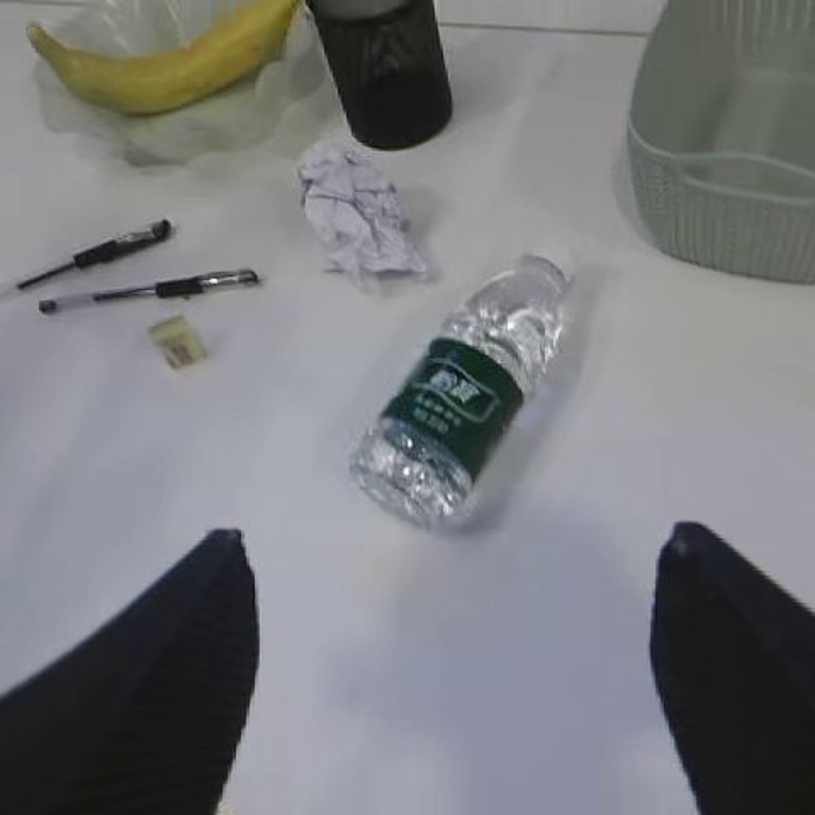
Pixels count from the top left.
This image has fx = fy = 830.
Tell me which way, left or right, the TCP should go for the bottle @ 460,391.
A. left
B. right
B.
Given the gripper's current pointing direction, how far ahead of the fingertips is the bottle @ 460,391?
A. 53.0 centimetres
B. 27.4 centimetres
B.
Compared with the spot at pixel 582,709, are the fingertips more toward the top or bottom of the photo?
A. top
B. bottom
A.
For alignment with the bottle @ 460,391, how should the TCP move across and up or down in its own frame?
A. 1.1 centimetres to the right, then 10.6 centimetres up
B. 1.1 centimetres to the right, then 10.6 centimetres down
B.
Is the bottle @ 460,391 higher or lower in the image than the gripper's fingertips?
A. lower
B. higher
B.
